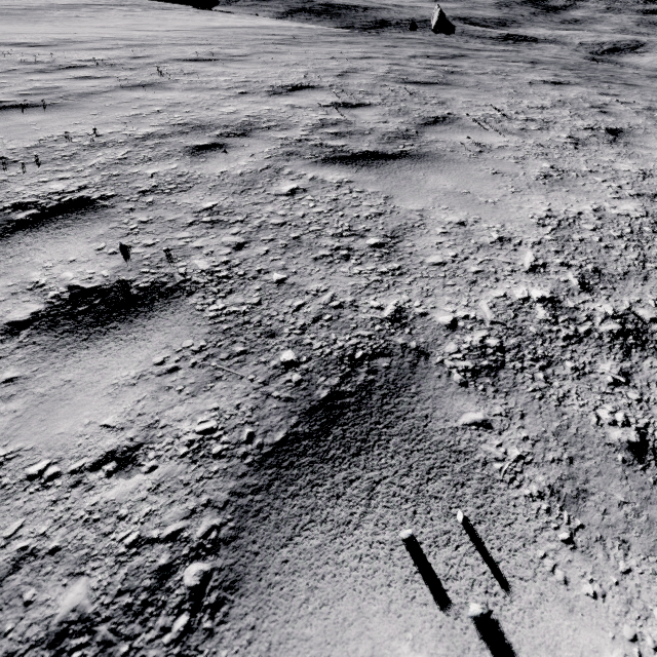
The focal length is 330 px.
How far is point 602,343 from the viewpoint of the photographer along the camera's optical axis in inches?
55.8

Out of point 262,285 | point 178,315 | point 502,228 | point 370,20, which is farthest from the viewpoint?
point 370,20

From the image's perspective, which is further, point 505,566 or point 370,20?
point 370,20

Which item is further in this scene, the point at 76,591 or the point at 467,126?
the point at 467,126

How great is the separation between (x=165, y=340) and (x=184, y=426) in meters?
0.42

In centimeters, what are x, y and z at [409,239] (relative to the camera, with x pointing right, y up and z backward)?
(47, 52, -194)

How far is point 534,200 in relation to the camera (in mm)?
2381

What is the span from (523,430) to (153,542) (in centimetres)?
117

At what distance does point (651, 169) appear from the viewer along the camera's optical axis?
9.95ft

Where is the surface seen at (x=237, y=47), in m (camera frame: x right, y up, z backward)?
(-2.21, 6.82, -7.98)

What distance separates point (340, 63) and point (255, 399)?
309 inches

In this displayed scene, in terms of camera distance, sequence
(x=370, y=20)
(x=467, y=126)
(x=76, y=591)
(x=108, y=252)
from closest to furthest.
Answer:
(x=76, y=591) < (x=108, y=252) < (x=467, y=126) < (x=370, y=20)

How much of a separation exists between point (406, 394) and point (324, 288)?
0.66 m

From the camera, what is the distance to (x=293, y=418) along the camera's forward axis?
112 cm

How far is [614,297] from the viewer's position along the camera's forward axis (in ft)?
5.39

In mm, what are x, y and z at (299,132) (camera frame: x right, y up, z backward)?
(-294, 1964, -3299)

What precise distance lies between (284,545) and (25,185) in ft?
9.49

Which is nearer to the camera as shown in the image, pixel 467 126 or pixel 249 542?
pixel 249 542

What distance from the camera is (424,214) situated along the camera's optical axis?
2.16 m

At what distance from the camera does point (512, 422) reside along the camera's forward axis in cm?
114

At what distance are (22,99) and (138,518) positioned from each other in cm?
552

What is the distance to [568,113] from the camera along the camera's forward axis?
15.4ft

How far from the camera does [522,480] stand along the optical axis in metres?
1.00
